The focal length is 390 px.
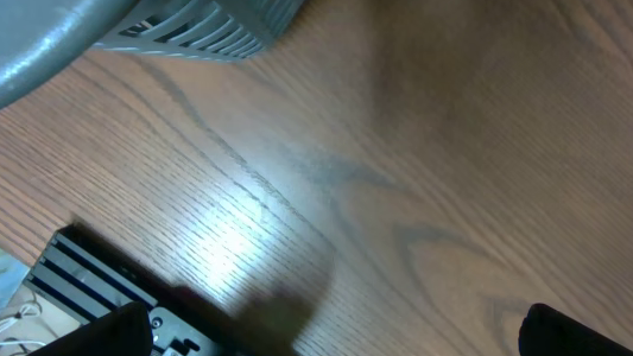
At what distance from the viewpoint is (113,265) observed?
345mm

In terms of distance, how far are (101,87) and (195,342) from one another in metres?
0.232

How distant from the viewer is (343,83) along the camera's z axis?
0.322 metres

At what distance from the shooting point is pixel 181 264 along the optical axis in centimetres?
35.5

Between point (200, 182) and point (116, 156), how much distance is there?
0.076m

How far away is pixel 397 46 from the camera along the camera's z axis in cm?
31.5

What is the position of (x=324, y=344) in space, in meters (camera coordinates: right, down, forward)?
(0.008, 0.157, 0.358)

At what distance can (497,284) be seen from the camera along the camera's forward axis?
339mm

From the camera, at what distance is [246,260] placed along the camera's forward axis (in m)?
0.350

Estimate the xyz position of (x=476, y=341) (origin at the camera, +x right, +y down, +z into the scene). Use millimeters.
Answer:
(150, 153, 348)

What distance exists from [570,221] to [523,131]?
93 mm

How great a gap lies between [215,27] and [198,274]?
257mm

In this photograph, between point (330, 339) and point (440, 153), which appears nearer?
point (440, 153)

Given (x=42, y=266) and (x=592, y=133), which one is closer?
(x=592, y=133)

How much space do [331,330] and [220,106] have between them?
0.740 feet

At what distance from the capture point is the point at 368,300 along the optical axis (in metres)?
0.349

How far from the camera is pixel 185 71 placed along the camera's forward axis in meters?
0.329

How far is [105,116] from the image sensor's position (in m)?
0.339

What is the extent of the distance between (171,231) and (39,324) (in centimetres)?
130.0

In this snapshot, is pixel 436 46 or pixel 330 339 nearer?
pixel 436 46

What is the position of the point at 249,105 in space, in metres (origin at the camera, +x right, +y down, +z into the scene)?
(-0.055, -0.061, 0.329)
